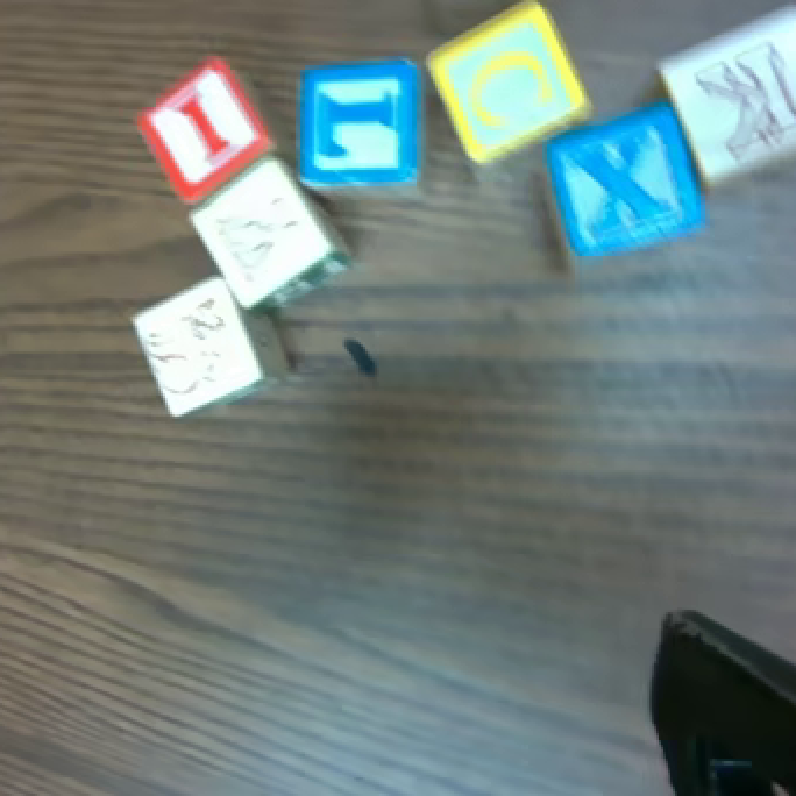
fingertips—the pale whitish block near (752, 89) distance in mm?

159 millimeters

